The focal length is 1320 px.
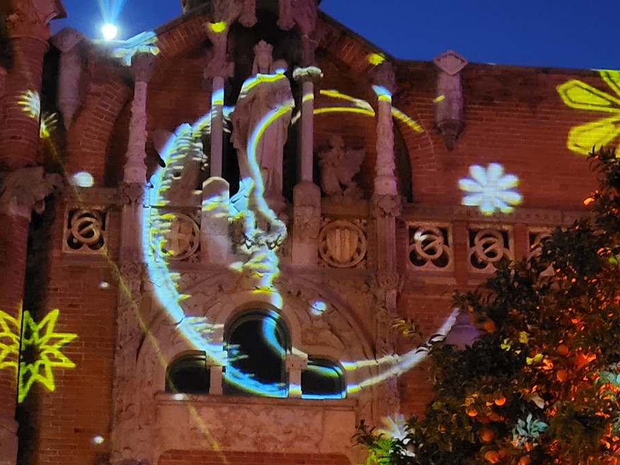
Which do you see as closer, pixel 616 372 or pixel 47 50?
pixel 616 372

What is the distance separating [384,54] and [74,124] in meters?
3.98

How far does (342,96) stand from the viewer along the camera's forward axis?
1670 cm

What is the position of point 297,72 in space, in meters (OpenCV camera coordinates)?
(-0.16, -1.95, 16.06)

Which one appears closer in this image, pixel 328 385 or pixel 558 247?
pixel 558 247

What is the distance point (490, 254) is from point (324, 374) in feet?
8.17

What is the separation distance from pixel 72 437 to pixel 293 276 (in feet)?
10.1

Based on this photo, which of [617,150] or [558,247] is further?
[617,150]

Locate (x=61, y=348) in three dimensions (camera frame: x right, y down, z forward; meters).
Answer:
(-2.81, 1.31, 14.89)

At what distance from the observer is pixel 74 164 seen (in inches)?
621

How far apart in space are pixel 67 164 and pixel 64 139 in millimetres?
350

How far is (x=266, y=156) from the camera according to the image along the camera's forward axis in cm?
1549

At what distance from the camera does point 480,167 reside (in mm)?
16420

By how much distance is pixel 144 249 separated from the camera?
15.2 m

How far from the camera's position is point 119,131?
1616cm

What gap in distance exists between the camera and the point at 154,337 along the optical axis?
49.0 ft

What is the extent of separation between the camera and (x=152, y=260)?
49.9ft

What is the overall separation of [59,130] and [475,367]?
771cm

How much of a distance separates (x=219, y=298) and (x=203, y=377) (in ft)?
3.10

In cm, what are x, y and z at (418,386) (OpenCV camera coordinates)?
(125, 177, 1515)

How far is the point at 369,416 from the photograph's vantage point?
1483 centimetres
